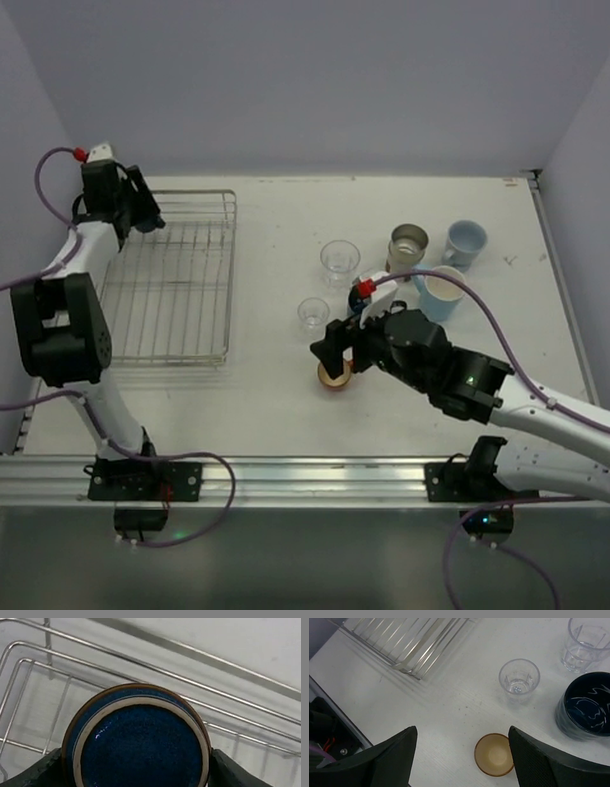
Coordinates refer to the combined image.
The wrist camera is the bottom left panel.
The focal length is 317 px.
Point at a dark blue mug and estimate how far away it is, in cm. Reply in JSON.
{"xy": [136, 757], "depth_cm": 12.0}
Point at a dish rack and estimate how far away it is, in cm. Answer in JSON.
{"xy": [3, 644], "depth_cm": 26.4}
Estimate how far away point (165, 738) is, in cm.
12.2
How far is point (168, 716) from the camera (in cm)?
12.3
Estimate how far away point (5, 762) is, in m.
0.254
